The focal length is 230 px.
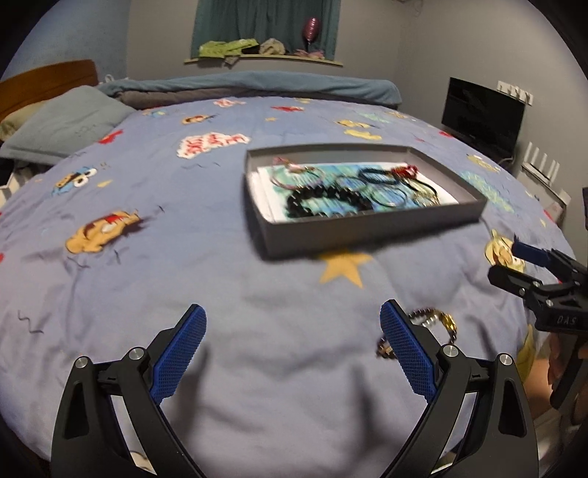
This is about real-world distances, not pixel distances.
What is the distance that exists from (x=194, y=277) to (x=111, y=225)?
14.0 centimetres

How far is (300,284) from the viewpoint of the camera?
166 mm

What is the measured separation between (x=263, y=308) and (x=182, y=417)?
93 millimetres

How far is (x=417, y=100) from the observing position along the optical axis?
1666 mm

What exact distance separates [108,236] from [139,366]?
195mm

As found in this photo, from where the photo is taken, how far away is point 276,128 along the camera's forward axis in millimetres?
501

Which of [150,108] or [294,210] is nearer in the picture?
[294,210]

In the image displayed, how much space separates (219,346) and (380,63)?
2886 mm

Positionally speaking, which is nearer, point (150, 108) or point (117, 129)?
point (117, 129)

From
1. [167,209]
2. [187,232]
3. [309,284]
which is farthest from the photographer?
[167,209]

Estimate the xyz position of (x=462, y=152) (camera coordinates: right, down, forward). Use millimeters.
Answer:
(582, -310, 572)

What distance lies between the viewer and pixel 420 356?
0.214 ft

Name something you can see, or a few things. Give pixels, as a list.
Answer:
- loose beaded bracelet (435, 324)

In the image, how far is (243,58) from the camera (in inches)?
63.81

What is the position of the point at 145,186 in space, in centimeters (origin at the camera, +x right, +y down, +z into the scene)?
(-21.4, -8.1, 26.9)

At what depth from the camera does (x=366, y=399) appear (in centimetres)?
11.5

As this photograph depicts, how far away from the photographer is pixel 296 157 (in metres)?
0.318

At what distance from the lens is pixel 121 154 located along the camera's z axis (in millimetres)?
365
